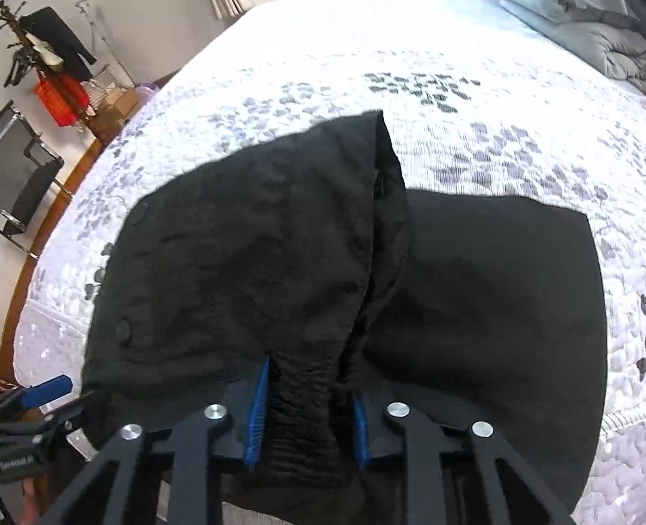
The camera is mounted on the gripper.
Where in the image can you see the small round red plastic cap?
There isn't a small round red plastic cap in this view.

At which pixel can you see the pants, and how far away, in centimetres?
(x=468, y=303), 12 cm

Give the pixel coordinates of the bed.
(x=468, y=122)

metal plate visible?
No

